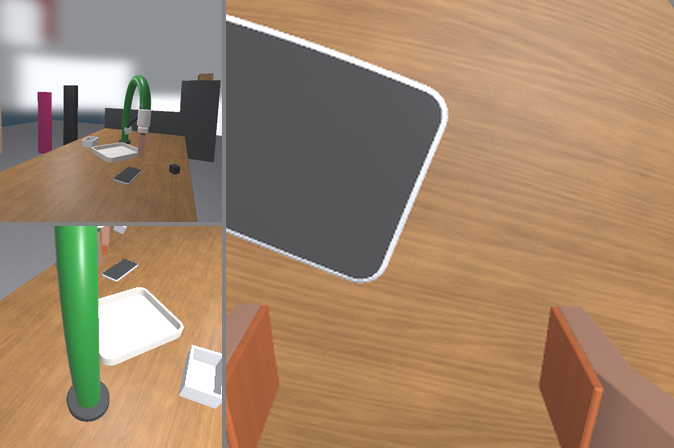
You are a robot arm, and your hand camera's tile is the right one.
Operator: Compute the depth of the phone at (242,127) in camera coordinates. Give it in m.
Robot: ~0.162 metres
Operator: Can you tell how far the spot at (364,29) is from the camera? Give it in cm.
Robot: ~16.5 centimetres
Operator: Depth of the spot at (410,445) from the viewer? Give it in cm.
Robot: ~20.8 centimetres
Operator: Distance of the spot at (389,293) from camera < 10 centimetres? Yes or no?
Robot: No
